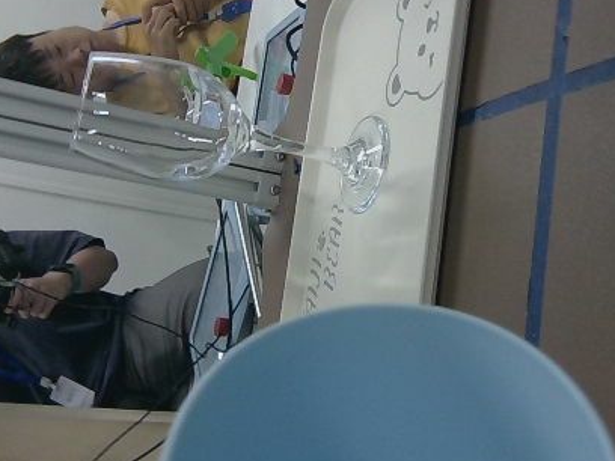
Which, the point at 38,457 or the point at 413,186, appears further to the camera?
the point at 38,457

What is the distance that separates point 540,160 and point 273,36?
832mm

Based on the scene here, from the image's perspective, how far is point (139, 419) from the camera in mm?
1227

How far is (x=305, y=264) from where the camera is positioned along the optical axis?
577 millimetres

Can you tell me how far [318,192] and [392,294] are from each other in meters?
0.17

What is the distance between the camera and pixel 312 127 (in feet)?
1.95

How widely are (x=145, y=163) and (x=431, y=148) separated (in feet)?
0.57

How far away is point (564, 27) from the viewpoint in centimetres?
31.7

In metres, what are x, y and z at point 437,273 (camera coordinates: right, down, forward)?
(0.071, 0.023, 0.382)

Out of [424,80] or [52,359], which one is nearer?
[424,80]

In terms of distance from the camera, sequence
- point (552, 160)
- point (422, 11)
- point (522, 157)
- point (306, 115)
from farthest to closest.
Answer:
point (306, 115) > point (422, 11) > point (522, 157) > point (552, 160)

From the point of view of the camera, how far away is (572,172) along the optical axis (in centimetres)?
29.9

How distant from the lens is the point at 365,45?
53.5 centimetres

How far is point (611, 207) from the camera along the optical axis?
274 millimetres

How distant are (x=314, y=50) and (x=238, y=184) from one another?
0.15 metres

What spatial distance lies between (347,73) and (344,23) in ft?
0.18

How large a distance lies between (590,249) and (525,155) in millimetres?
66

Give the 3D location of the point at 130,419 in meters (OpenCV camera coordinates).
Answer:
(-0.299, 0.320, 1.223)

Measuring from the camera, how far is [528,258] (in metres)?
0.32

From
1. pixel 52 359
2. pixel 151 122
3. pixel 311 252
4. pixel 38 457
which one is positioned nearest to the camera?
pixel 151 122

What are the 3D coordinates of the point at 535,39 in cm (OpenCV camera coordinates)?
(11.2, -9.4, 33.7)

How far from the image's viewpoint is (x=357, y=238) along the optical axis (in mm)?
493

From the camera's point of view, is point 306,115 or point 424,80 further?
point 306,115
